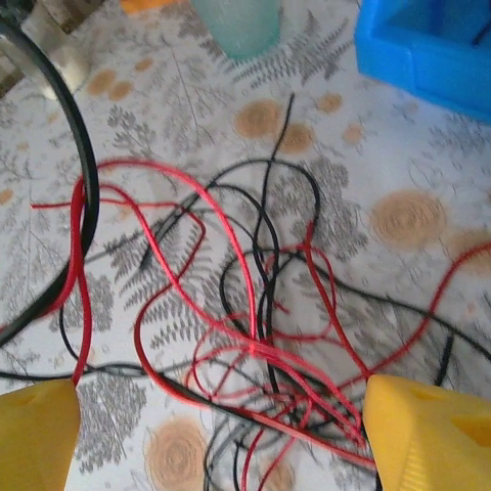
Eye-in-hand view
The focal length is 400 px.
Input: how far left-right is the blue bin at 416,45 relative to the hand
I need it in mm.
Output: I'd say 115 millimetres right.
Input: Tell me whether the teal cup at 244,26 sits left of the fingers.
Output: no
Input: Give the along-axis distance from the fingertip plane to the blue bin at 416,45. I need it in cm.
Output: The blue bin at 416,45: 18.3 centimetres.
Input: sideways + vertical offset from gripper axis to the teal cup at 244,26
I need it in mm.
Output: Move 25 millimetres right and 97 millimetres up.
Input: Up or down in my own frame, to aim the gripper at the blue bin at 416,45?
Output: Shift up.
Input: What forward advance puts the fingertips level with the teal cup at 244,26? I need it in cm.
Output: Roughly 30.8 centimetres ahead of the tips.
